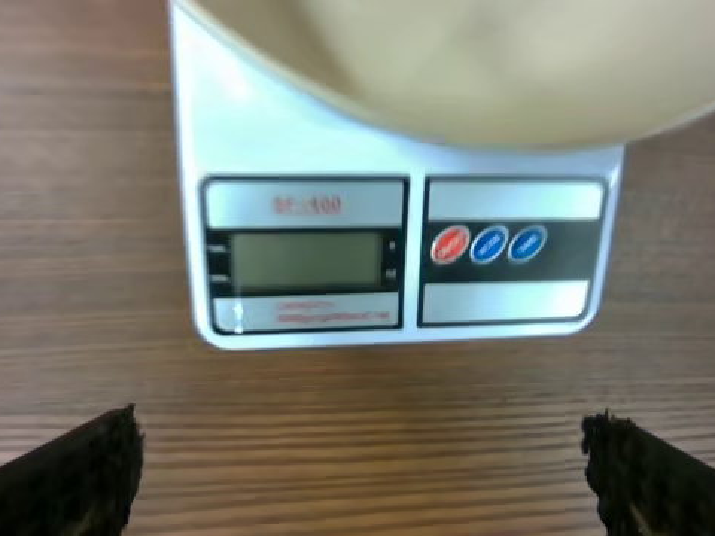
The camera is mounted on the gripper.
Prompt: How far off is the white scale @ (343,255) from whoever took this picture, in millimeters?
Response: Somewhere near 166 millimeters.

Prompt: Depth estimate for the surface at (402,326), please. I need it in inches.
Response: It's 7.0 inches away.

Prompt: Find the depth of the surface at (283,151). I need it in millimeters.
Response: Close to 155 millimeters.

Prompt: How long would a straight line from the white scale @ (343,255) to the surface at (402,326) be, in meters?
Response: About 0.035 meters, straight-line.

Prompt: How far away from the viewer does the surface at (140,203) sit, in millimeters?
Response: Approximately 176 millimeters.

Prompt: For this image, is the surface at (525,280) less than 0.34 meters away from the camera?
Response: yes

